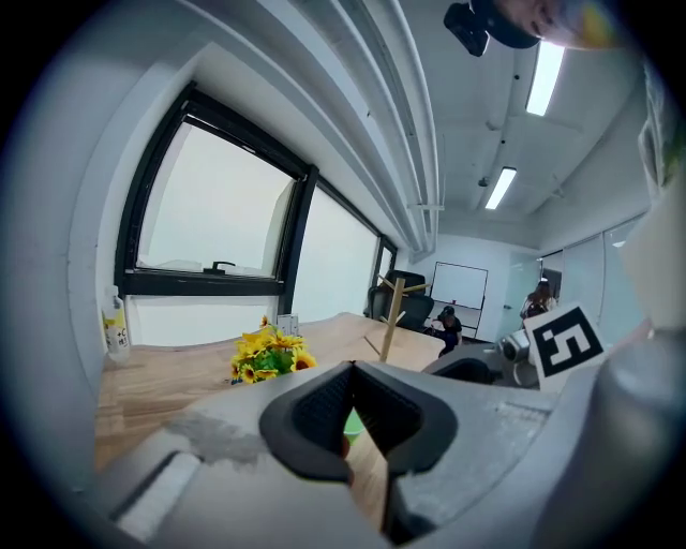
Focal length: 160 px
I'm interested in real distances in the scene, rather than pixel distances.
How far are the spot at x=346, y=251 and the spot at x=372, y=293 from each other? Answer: 0.68 m
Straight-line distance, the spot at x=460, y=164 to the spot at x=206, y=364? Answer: 3.73 m
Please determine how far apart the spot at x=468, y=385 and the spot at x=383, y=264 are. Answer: 2.87 m
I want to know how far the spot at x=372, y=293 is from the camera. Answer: 1.27 m
